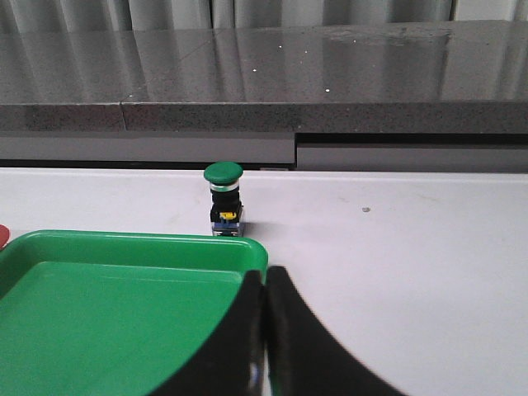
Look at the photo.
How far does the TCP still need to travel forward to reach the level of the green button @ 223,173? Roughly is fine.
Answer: 27 cm.
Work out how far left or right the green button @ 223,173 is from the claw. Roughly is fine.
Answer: Left by 4 cm.
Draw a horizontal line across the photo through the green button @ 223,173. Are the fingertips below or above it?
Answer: Below.
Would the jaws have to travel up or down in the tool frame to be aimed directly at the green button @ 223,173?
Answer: Down.
